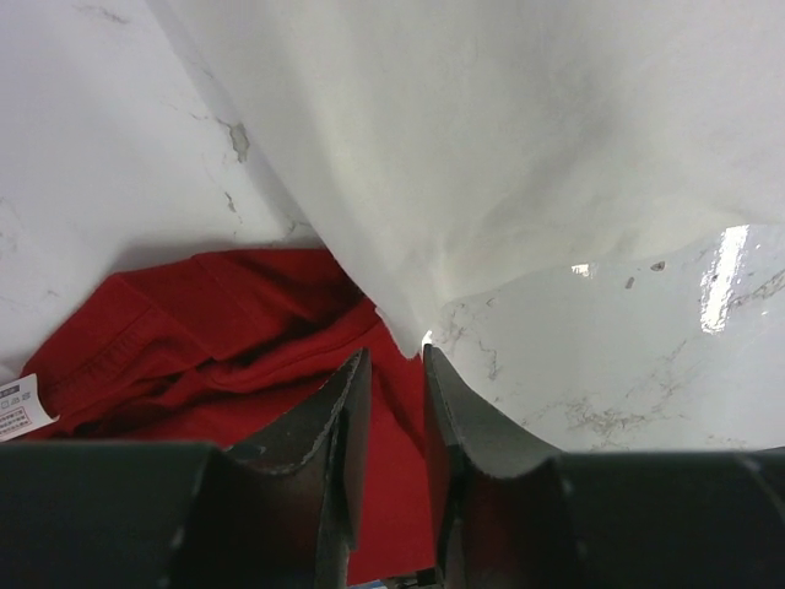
1. side-to-side offset of the crumpled red cloth t-shirt at pixel (207,330) from fingertips
Use m.
0.062 left
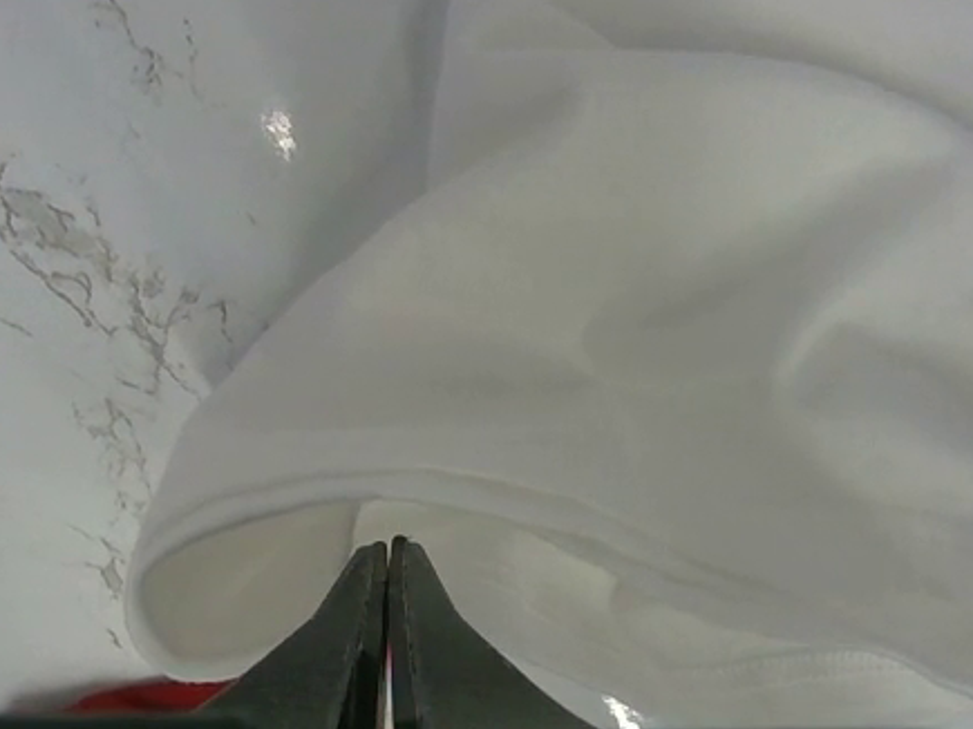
2. side-to-side offset of the white shirt at pixel (672,358) from fingertips
Use m.
0.062 right
